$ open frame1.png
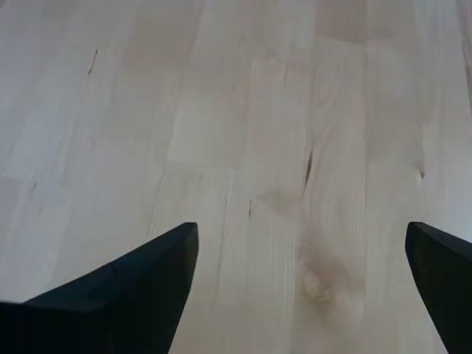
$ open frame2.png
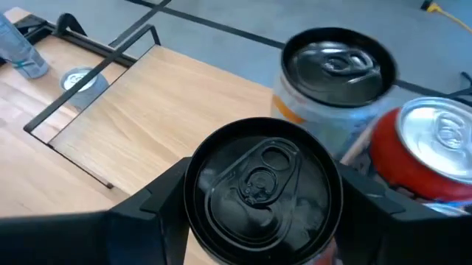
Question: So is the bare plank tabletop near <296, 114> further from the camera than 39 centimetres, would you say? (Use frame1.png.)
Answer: no

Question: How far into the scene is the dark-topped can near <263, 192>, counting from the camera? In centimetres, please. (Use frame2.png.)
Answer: 8.3 centimetres

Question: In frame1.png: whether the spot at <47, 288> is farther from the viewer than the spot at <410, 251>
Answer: yes

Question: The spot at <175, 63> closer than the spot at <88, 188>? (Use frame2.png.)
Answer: yes

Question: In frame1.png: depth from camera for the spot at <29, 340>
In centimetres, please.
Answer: 4.5 centimetres

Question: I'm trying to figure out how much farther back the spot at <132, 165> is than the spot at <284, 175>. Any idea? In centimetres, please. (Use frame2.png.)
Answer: 17.4 centimetres

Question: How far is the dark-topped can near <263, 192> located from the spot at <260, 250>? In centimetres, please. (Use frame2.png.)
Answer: 1.8 centimetres

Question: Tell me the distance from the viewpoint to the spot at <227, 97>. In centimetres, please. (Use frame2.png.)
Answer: 30.6 centimetres

